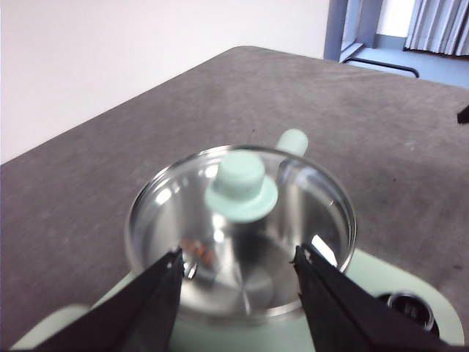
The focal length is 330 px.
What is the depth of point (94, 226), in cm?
42.7
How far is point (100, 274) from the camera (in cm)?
37.1
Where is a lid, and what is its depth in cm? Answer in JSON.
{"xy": [246, 240], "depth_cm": 28.9}
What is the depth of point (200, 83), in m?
0.751
